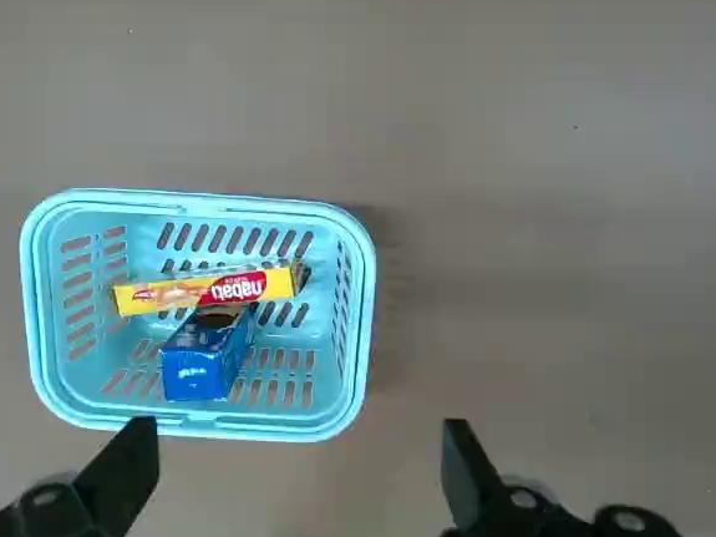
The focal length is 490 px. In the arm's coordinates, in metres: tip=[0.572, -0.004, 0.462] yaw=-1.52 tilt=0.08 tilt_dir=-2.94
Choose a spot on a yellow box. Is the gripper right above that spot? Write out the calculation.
Yellow box: at (244, 282)
Going straight down, the gripper lands at: (323, 234)
Gap right in the image ≈ -0.084 m
Gap up in the image ≈ -0.038 m
Image right, in the arm's axes = (cos(yaw), sin(yaw)) = (cos(-1.52), sin(-1.52)) = (0.051, -0.999)
Image up, in the arm's axes = (-sin(yaw), cos(yaw)) = (0.999, 0.051)
Move = gap right × image right + gap up × image up = -0.084 × (0.051, -0.999) + (-0.038) × (0.999, 0.051) = (-0.042, 0.082) m
Goal = tip + move = (0.572, -0.004) + (-0.042, 0.082) = (0.530, 0.078) m
Distance to move = √((-0.042)² + 0.082²) = 0.092 m
Lined up (within 0.02 m)? 0.092 ≥ 0.02, so no
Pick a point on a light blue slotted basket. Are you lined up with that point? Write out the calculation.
Light blue slotted basket: at (86, 241)
Going straight down, the gripper lands at: (323, 234)
Gap right in the image ≈ -0.248 m
Gap up in the image ≈ 0.011 m
Image right, in the arm's axes = (cos(yaw), sin(yaw)) = (cos(-1.52), sin(-1.52)) = (0.051, -0.999)
Image up, in the arm's axes = (-sin(yaw), cos(yaw)) = (0.999, 0.051)
Move = gap right × image right + gap up × image up = -0.248 × (0.051, -0.999) + 0.011 × (0.999, 0.051) = (-0.002, 0.248) m
Goal = tip + move = (0.572, -0.004) + (-0.002, 0.248) = (0.570, 0.244) m
Distance to move = √((-0.002)² + 0.248²) = 0.248 m
Lined up (within 0.02 m)? 0.248 ≥ 0.02, so no
